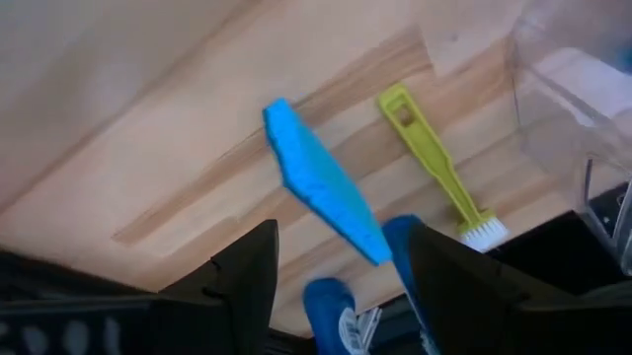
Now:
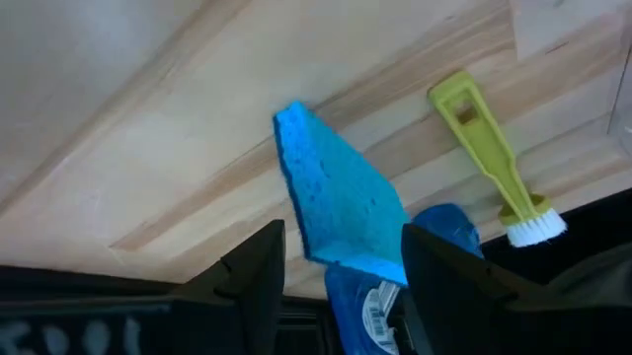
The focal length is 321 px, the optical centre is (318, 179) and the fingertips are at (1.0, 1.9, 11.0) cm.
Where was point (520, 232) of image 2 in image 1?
[473, 239]
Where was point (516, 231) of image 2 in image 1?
[469, 238]
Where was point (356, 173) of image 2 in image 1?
[333, 170]
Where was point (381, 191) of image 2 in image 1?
[354, 192]
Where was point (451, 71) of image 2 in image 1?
[391, 82]
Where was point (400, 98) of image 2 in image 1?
[356, 103]
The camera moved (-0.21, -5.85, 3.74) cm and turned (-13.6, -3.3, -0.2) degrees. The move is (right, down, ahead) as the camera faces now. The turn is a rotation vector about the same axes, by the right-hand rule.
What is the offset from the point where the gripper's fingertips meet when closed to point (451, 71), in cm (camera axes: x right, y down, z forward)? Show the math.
Same point in image 1: (391, 82)
Lens distortion: small
Without the rotation = (391, 82) rotated by (13.6, 3.3, 0.2) degrees = (421, -12)
Parallax in y = -12 - 71 = -83 px
Pixels from centre = -12 - 179 = -191 px
Depth = (focal length * move down - pixels from centre * move ahead) / parallax = (321 * (-5.85) - (-191) * 3.74) / (-83) = (-1877.85 - (-714.34)) / (-83) = -1163.51 / (-83) = 14.0 cm
Right of the camera = (x - centre x) * depth / focal length = (451 - 318) * 14.0 / 321 = 5.8 cm
Down from the camera = (y - centre y) * depth / focal length = (71 - 179) * 14.0 / 321 = -4.7 cm
From the fingertips = (right, down, depth) - fingertips = (5.8, -4.7, 14.0) - (1.0, 1.9, 11.0) = (4.8, -6.6, 3.0) cm
If I closed now, would that point be between the fingertips? no
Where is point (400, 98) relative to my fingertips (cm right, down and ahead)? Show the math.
Same point in image 1: (356, 103)
Lens distortion: small
Without the rotation = (356, 103) rotated by (13.6, 3.3, 0.2) degrees = (380, 15)
Parallax in y = 15 - 98 = -83 px
Pixels from centre = 15 - 179 = -164 px
Depth = (focal length * move down - pixels from centre * move ahead) / parallax = (321 * (-5.85) - (-164) * 3.74) / (-83) = (-1877.85 - (-613.36)) / (-83) = -1264.49 / (-83) = 15.2 cm
Right of the camera = (x - centre x) * depth / focal length = (400 - 318) * 15.2 / 321 = 3.9 cm
Down from the camera = (y - centre y) * depth / focal length = (98 - 179) * 15.2 / 321 = -3.8 cm
From the fingertips = (right, down, depth) - fingertips = (3.9, -3.8, 15.2) - (1.0, 1.9, 11.0) = (2.9, -5.7, 4.2) cm
If I closed now, would that point be between the fingertips? no
